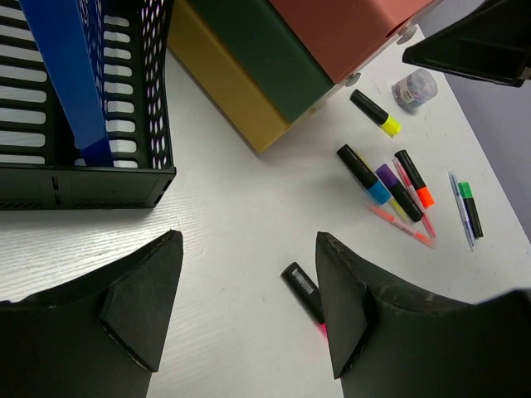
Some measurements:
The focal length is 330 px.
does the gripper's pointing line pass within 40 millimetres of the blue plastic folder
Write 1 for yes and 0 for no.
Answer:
0
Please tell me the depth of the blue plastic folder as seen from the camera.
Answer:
Around 133 millimetres
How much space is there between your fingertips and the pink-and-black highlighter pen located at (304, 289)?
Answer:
Around 244 millimetres
